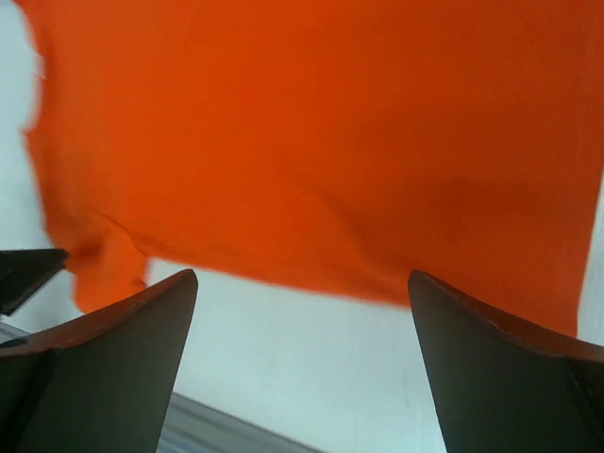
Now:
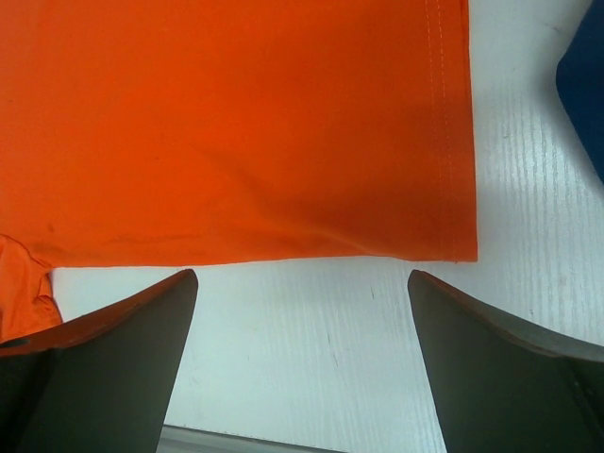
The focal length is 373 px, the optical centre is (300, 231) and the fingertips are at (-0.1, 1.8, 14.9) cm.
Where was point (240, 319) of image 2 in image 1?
[322, 344]
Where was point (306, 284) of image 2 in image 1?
[392, 329]
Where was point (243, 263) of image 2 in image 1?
[334, 296]
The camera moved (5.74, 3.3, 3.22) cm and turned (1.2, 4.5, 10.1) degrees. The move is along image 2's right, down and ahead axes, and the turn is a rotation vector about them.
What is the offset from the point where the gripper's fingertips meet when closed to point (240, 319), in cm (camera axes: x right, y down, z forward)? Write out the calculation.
Match in image 1: (322, 344)
Lens distortion: small
Without the rotation = (322, 344) rotated by (-1.2, -4.5, -10.1) degrees = (313, 349)
Disparity in x = 313 - 240 = 73 px
Pixels from centre = 313 - 300 = 13 px
Depth = (focal length * move right - pixels from centre * move ahead) / disparity = (373 * 5.74 - 13 * 3.22) / 73 = (2141.02 - 41.86) / 73 = 2099.16 / 73 = 28.8 cm
Right of the camera = (x - centre x) * depth / focal length = (240 - 300) * 28.8 / 373 = -4.6 cm
Down from the camera = (y - centre y) * depth / focal length = (319 - 231) * 28.8 / 373 = 6.8 cm
Offset = (right, down, depth) - fingertips = (-4.6, 6.8, 28.8) - (-0.1, 1.8, 14.9) = (-4.5, 5.0, 13.9) cm
Is that point where the fingertips would close? no
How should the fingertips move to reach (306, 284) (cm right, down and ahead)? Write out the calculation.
Match in image 1: (392, 329)
Lens distortion: small
Without the rotation = (392, 329) rotated by (-1.2, -4.5, -10.1) degrees = (378, 321)
Disparity in x = 378 - 306 = 72 px
Pixels from centre = 378 - 300 = 78 px
Depth = (focal length * move right - pixels from centre * move ahead) / disparity = (373 * 5.74 - 78 * 3.22) / 72 = (2141.02 - 251.16) / 72 = 1889.86 / 72 = 26.2 cm
Right of the camera = (x - centre x) * depth / focal length = (306 - 300) * 26.2 / 373 = 0.4 cm
Down from the camera = (y - centre y) * depth / focal length = (284 - 231) * 26.2 / 373 = 3.7 cm
Offset = (right, down, depth) - fingertips = (0.4, 3.7, 26.2) - (-0.1, 1.8, 14.9) = (0.5, 1.9, 11.3) cm
Is that point where the fingertips would close? no
